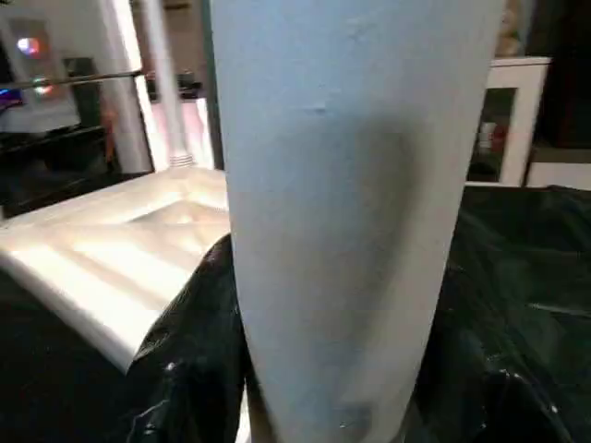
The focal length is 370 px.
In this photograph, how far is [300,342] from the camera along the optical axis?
0.063m

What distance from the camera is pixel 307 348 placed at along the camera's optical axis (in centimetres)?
6.3

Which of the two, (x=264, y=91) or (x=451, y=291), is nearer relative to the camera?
(x=264, y=91)

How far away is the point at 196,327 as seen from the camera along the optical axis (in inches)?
2.39

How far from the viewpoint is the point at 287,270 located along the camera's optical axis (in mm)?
57

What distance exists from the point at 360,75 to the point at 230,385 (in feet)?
0.181

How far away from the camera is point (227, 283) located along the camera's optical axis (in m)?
0.071

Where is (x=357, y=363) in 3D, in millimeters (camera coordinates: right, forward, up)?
(11, 64, -24)

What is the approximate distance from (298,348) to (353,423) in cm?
2.2

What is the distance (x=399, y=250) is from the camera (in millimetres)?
55

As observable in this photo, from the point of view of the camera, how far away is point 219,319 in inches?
2.51

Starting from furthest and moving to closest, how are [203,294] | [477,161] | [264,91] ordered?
[477,161]
[203,294]
[264,91]

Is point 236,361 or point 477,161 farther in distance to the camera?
point 477,161

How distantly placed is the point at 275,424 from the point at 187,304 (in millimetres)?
33

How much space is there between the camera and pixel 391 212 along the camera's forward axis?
0.170 feet

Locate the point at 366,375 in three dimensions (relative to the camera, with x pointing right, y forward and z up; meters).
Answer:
(0.013, 0.066, -0.027)
